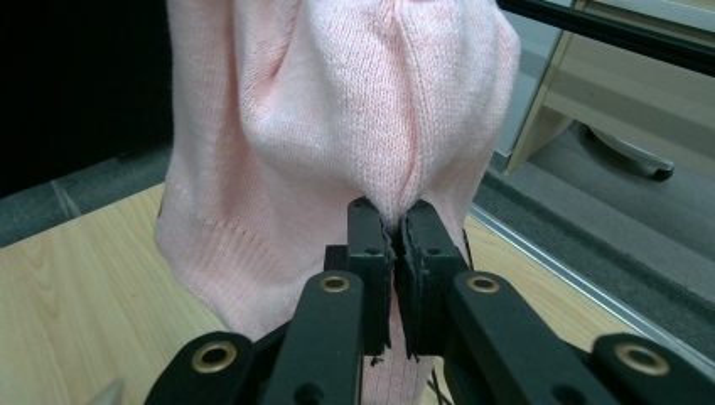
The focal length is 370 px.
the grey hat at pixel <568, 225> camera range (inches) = not in view
